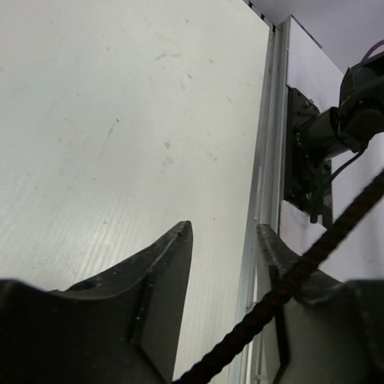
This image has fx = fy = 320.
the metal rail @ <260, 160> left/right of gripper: right
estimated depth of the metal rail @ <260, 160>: 0.383 metres
